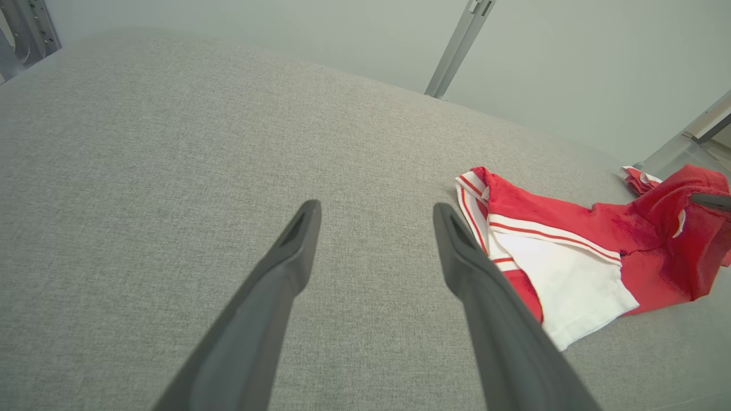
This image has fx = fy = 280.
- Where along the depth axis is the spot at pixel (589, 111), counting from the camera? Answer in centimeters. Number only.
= 83.5
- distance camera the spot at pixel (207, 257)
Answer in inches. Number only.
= 7.4
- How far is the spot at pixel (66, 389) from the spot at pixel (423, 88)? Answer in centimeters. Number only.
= 80.8
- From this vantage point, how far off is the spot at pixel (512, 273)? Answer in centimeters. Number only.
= 24.1
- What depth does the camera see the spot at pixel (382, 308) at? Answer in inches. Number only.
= 8.1
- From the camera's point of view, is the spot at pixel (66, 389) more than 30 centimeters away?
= no
